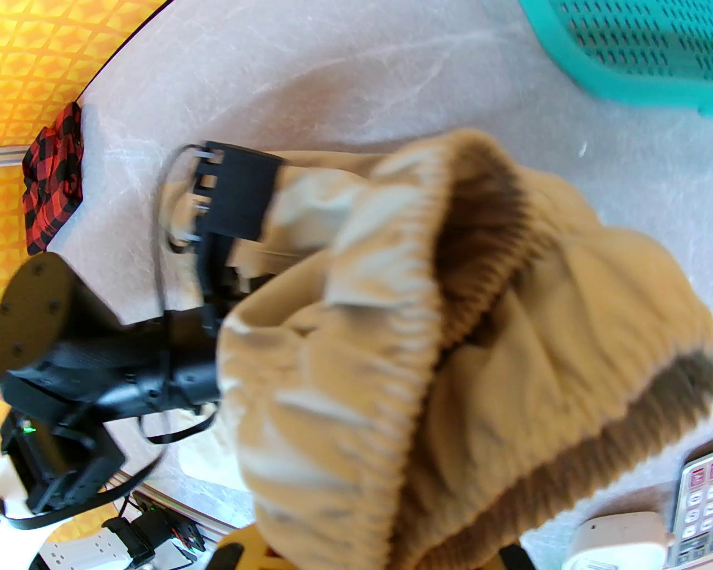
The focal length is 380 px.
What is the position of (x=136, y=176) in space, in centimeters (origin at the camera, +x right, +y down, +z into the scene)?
(-25.3, -14.4, 34.9)

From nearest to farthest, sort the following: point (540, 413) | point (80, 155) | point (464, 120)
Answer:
point (540, 413) < point (464, 120) < point (80, 155)

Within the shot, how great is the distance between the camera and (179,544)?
0.489 m

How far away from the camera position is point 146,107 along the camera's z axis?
1.082 feet

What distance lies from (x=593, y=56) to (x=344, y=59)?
0.574ft

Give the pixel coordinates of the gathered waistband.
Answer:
(390, 311)

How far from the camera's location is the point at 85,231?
42.7cm

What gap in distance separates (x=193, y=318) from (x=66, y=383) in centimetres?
7.9

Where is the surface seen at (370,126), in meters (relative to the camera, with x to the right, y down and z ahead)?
(0.008, -0.118, 0.231)

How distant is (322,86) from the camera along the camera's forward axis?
0.239m

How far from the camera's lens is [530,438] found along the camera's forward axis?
0.052m

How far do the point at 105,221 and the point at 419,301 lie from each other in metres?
0.488

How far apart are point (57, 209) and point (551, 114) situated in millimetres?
625

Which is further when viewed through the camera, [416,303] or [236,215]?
[236,215]

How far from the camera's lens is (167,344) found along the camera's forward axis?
17.4cm

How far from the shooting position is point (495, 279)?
0.066m

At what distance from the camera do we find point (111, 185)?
1.236 feet

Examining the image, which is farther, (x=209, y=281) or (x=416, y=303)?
(x=209, y=281)
